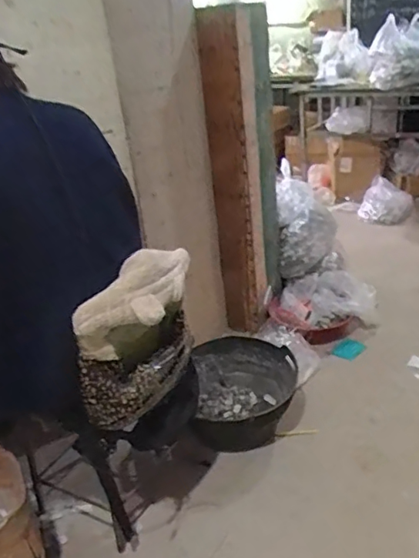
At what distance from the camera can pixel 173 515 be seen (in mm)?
1404

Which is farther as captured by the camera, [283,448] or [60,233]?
[283,448]

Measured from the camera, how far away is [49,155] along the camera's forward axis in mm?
1128

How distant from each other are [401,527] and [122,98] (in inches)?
55.48

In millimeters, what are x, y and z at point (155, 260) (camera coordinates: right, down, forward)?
(-111, -36, 1103)

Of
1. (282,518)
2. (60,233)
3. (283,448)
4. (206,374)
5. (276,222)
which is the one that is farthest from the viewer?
(276,222)

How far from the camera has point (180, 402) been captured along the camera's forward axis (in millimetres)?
1325

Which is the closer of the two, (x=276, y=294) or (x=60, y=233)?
(x=60, y=233)

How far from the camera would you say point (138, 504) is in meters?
1.41

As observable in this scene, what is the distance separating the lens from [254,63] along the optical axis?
6.338ft

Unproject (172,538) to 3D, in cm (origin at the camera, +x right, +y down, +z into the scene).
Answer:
(-10.0, 68.8, 135.2)

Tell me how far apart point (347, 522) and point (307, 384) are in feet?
1.96

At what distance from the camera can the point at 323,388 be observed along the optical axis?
185.2 cm

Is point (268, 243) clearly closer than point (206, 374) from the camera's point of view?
No

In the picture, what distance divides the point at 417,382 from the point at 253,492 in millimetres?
779

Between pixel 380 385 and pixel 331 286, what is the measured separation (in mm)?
606

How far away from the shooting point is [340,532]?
1.32 metres

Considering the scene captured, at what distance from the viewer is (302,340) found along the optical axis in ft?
6.47

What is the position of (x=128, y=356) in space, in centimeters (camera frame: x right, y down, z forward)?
(-17.4, 16.8, 113.3)

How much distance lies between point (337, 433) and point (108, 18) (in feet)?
4.35

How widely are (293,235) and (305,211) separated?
0.442 ft

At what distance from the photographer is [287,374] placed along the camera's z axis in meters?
1.73

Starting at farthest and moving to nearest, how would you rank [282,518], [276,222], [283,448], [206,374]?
1. [276,222]
2. [206,374]
3. [283,448]
4. [282,518]
